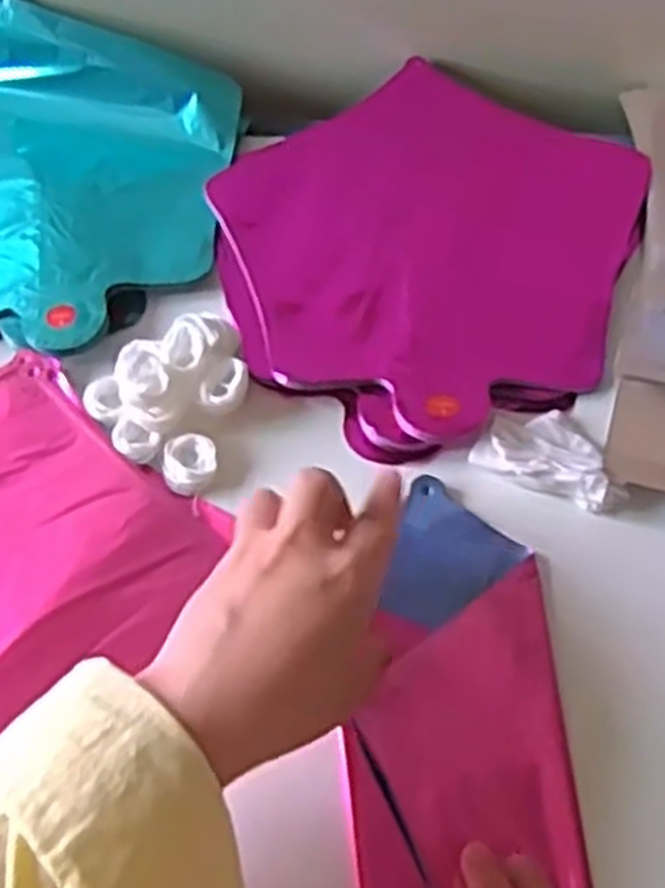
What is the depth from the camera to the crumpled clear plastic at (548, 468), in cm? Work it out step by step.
Edge pixels: (479, 439), (628, 496)
Real size across the line of sight ~ 7.2 cm
Size in pixels = sqrt((628 - 479)**2 + (496 - 439)**2) = 160 px
Focal length ~ 970 px
Depth = focal length * real size / size in pixels = 970 * 7.2 / 160 = 43.6 cm
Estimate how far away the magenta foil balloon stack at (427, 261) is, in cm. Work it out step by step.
Edge pixels: (206, 188), (649, 188)
Real size across the line of sight ~ 24.0 cm
Size in pixels = 649 - 206 = 443 px
Depth = focal length * real size / size in pixels = 970 * 24.0 / 443 = 52.6 cm
